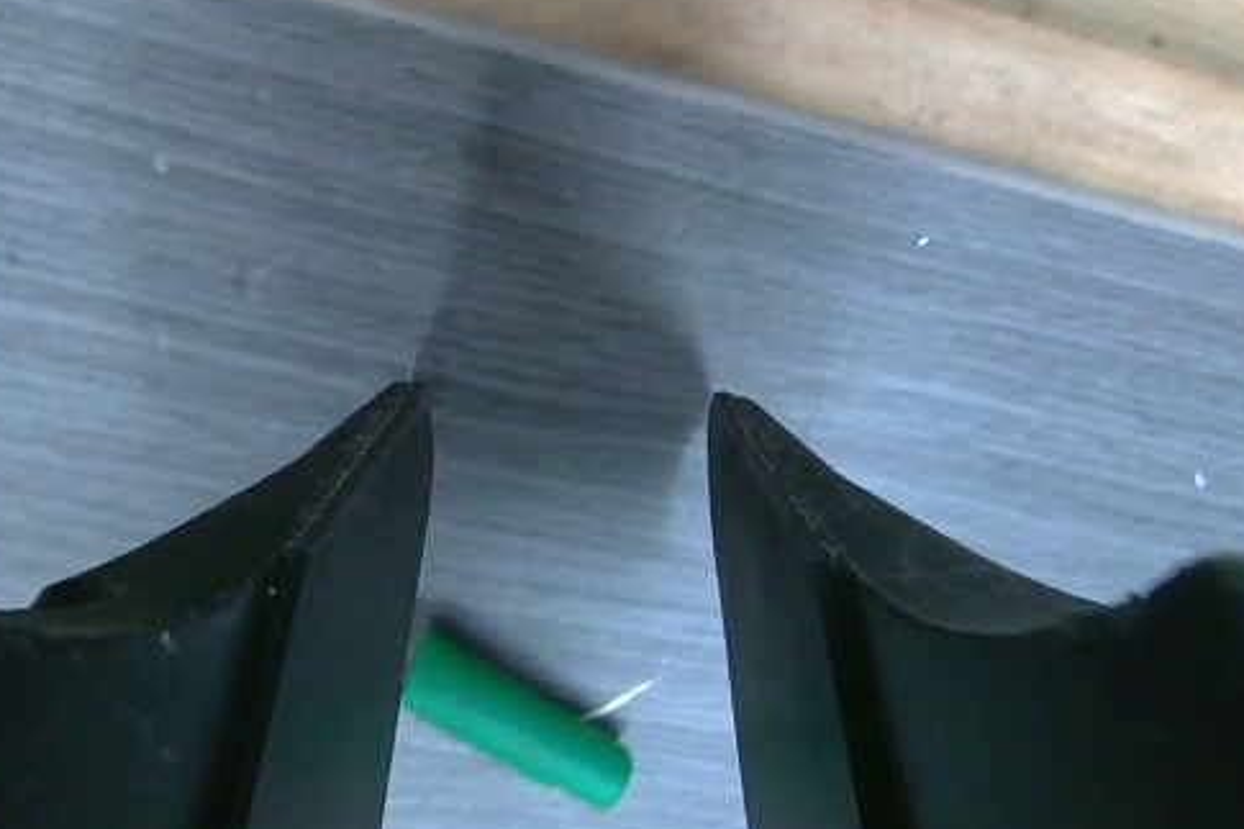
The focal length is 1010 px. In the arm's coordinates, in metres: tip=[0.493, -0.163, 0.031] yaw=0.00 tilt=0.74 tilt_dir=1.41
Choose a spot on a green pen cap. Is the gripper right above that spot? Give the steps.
Green pen cap: at (462, 694)
Where the gripper would land: (559, 396)
Offset right in the picture ≈ -0.015 m
Offset up in the picture ≈ -0.048 m
Picture right, in the arm's axes = (cos(yaw), sin(yaw)) = (cos(0.00), sin(0.00)) = (1.000, 0.000)
Picture up, in the arm's axes = (-sin(yaw), cos(yaw)) = (0.000, 1.000)
Move = offset right × picture right + offset up × picture up = -0.015 × (1.000, 0.000) + (-0.048) × (0.000, 1.000) = (-0.015, -0.048) m
Target = tip + move = (0.493, -0.163) + (-0.015, -0.048) = (0.478, -0.211) m
Length of the move = √((-0.015)² + (-0.048)²) = 0.050 m
Lined up (within 0.02 m)? 0.050 ≥ 0.02, so no
